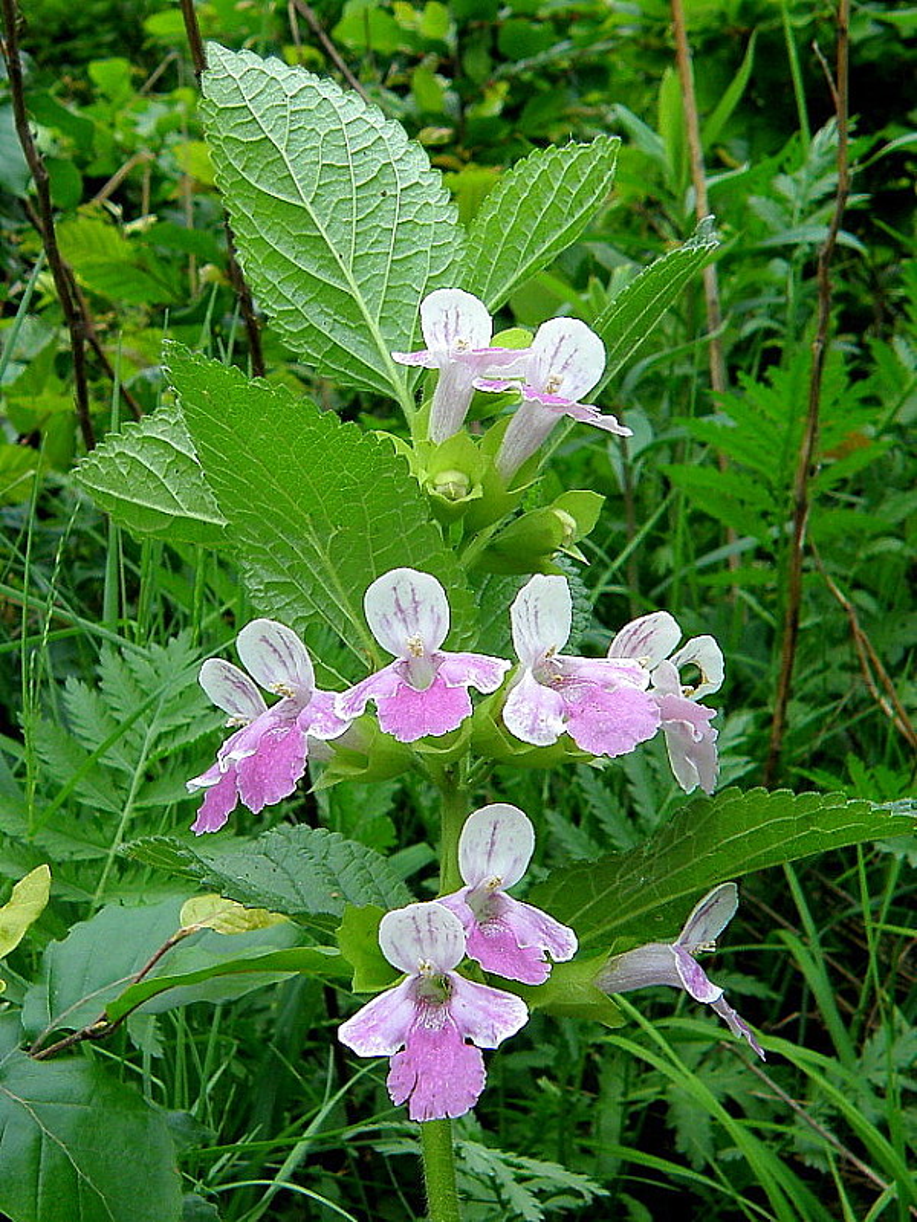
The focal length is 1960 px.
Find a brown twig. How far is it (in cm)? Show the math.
Position in the image: (103, 1021)
Edges: (32, 1059), (200, 926)
Size in the image = sqrt((200 - 32)^2 + (1059 - 926)^2) = 214 px
Real size: about 4.0 cm
Distance = focal length * real size / size in the image = 1960 * 4.0 / 214 = 36.6 cm
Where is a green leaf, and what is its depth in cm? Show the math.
Position in the image: (327, 214)
Edges: (245, 52), (410, 404)
Size in the image = sqrt((410 - 245)^2 + (404 - 52)^2) = 389 px
Real size: about 7.7 cm
Distance = focal length * real size / size in the image = 1960 * 7.7 / 389 = 38.8 cm
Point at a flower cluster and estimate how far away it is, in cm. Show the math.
Position in the image: (445, 996)
Edges: (408, 1112), (521, 813)
Size in the image = sqrt((521 - 408)^2 + (1112 - 813)^2) = 320 px
Real size: about 5.6 cm
Distance = focal length * real size / size in the image = 1960 * 5.6 / 320 = 34.3 cm
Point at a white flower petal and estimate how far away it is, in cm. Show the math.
Position in the image: (407, 613)
Edges: (385, 573), (430, 653)
Size in the image = sqrt((430 - 385)^2 + (653 - 573)^2) = 92 px
Real size: about 1.6 cm
Distance = focal length * real size / size in the image = 1960 * 1.6 / 92 = 34.1 cm
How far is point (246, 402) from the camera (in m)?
0.340
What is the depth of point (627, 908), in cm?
38.3
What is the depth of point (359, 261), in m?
0.394
